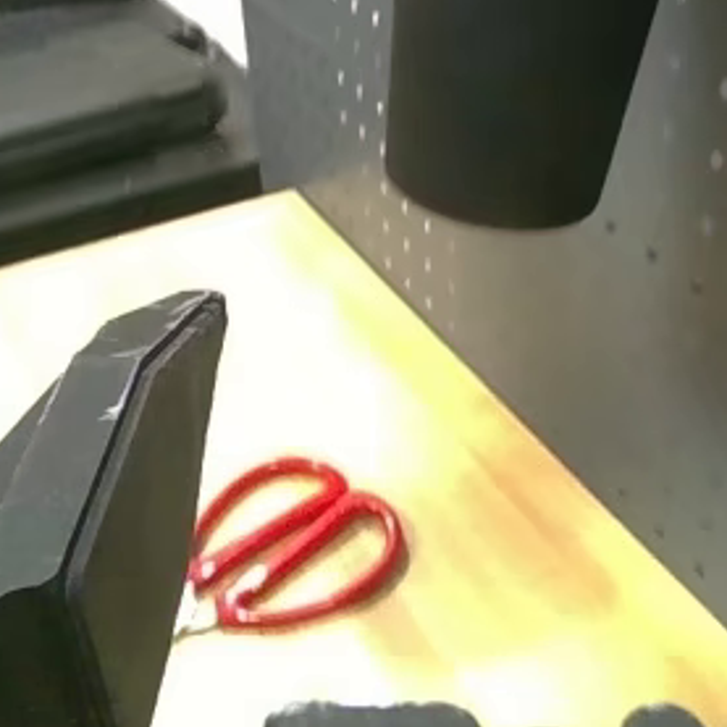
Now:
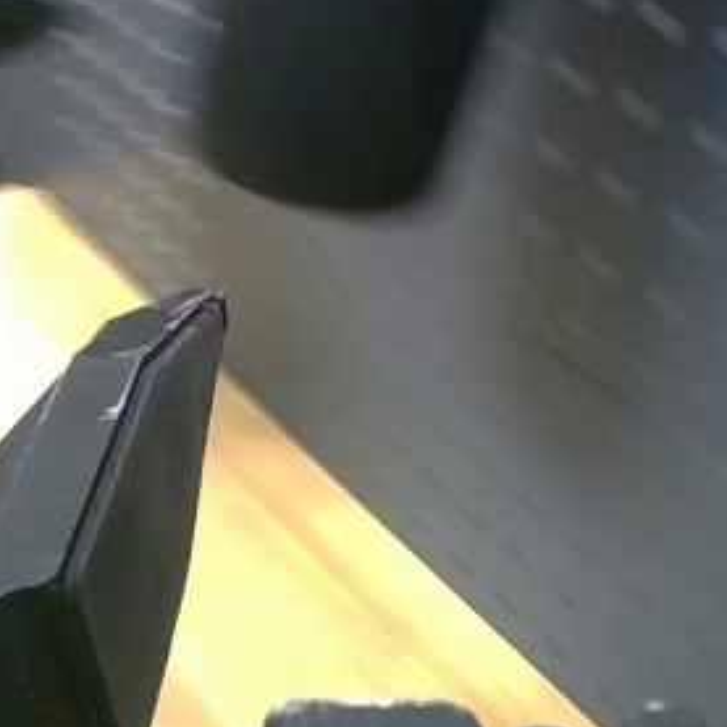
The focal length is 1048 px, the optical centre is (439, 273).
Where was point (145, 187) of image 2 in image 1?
[387, 192]
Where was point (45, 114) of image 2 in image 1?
[306, 129]
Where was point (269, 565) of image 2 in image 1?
[488, 525]
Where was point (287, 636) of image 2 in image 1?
[501, 586]
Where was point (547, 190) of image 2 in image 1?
[714, 192]
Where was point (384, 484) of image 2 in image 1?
[591, 457]
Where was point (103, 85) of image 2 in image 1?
[351, 104]
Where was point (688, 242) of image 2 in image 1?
out of view
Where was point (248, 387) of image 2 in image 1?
[476, 369]
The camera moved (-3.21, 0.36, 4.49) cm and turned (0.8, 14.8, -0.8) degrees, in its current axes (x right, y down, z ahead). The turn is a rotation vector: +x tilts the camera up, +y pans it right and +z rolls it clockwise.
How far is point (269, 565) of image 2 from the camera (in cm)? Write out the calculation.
Match in image 1: (488, 525)
Lens distortion: small
Corrected for the turn = (488, 525) rotated by (-0.8, -14.8, 0.8) degrees = (210, 545)
Shift in x = 210 − 269 = -59 px
Pixels from centre = 210 − 439 = -229 px
Depth = (focal length × move right − pixels from centre × move ahead) ÷ shift = (1048 × (-3.21) − (-229) × 4.49) ÷ (-59) = (-3364.08 − (-1028.21)) ÷ (-59) = -2335.87 ÷ (-59) = 39.6 cm
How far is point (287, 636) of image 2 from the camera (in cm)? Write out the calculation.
Match in image 1: (501, 586)
Lens distortion: small
Corrected for the turn = (501, 586) rotated by (-0.8, -14.8, 0.8) degrees = (222, 607)
Shift in x = 222 − 287 = -65 px
Pixels from centre = 222 − 439 = -217 px
Depth = (focal length × move right − pixels from centre × move ahead) ÷ shift = (1048 × (-3.21) − (-217) × 4.49) ÷ (-65) = (-3364.08 − (-974.33)) ÷ (-65) = -2389.75 ÷ (-65) = 36.8 cm
